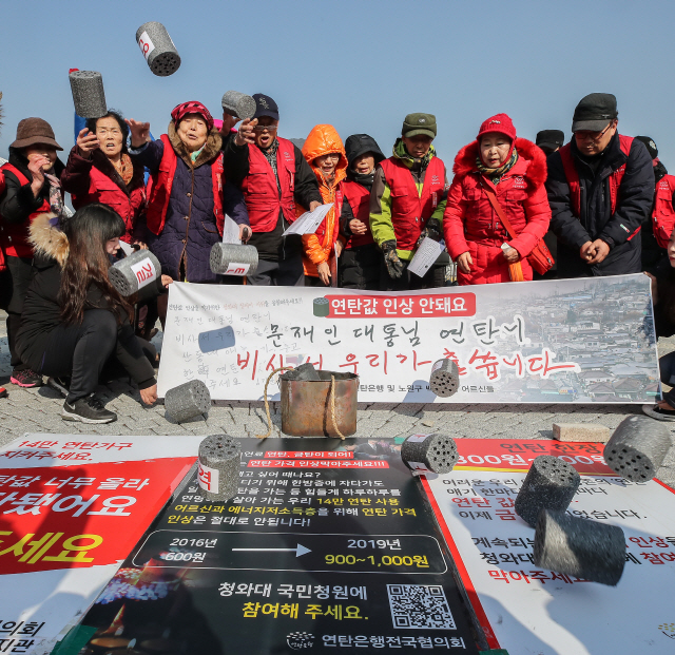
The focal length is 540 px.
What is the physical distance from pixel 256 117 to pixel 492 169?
2002mm

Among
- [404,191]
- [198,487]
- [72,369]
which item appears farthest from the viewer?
[404,191]

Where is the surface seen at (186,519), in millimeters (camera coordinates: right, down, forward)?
(-629, 798, 2266)

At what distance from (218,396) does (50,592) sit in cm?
244

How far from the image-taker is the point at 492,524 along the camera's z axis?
2.30m

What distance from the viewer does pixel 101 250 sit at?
3.81 meters

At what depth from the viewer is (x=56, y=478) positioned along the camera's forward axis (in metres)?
2.69

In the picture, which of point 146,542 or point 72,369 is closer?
point 146,542

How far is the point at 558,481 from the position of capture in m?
2.31

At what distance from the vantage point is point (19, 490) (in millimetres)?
2537

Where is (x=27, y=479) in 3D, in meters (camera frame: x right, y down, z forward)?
(-1.51, 0.74, 2.66)

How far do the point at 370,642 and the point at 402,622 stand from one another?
133 millimetres

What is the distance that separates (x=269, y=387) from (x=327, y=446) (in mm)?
1238

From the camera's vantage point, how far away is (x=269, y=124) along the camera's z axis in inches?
186

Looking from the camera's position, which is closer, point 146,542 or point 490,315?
point 146,542

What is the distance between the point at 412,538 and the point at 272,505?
2.11 ft

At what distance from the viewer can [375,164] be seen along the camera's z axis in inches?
224

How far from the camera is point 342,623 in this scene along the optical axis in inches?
65.8

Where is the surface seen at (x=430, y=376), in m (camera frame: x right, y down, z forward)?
(0.70, 0.37, 4.11)

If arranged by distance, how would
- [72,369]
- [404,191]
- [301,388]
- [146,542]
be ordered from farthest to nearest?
1. [404,191]
2. [72,369]
3. [301,388]
4. [146,542]

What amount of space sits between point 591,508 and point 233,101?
3.49m

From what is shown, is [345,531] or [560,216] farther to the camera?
[560,216]

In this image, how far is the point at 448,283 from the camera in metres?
10.0
